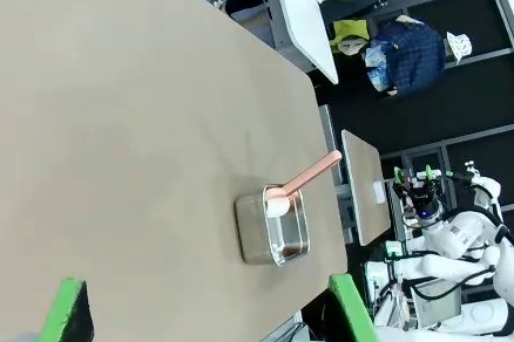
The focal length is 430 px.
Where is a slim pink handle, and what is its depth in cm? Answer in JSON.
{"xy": [311, 173], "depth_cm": 66.0}
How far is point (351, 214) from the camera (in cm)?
215.9
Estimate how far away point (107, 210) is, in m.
0.42
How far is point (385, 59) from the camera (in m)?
2.91
